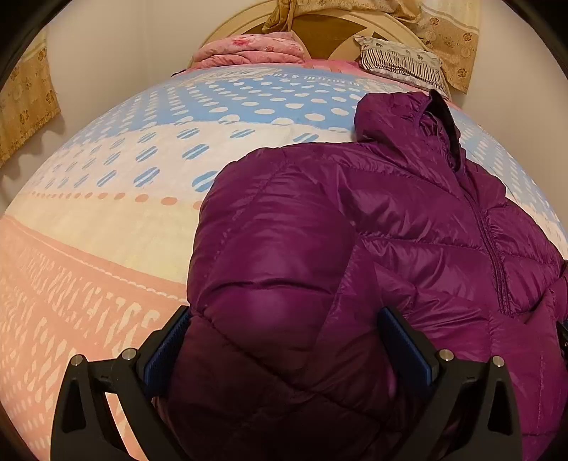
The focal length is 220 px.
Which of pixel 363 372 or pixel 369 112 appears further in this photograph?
pixel 369 112

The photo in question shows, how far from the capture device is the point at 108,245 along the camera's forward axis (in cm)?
13.5

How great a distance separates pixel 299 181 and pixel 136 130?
0.356 meters

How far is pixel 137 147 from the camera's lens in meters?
0.234

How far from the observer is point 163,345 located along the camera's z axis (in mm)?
69

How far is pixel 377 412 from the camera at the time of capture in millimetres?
62

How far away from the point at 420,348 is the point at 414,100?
370 millimetres

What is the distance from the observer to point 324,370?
0.069 metres

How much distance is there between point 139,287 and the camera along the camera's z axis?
0.383ft

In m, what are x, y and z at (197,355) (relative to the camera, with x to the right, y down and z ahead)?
(-0.034, 0.043, 0.072)

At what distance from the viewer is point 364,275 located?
10.0 cm

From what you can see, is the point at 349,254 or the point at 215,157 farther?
the point at 215,157

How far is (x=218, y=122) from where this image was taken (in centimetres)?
26.4

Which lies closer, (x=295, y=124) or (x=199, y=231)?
(x=199, y=231)

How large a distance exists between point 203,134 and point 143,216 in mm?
148

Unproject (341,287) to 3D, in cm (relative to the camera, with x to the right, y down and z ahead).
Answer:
(2.4, 1.8, 9.0)

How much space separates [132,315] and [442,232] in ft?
0.689

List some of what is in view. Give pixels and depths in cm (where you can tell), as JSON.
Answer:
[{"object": "rounded headboard", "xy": [319, 32]}, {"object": "jacket", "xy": [355, 248], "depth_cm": 10.8}, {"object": "folded pink blanket", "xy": [248, 49]}, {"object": "bed cover", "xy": [106, 231], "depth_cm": 14.3}]
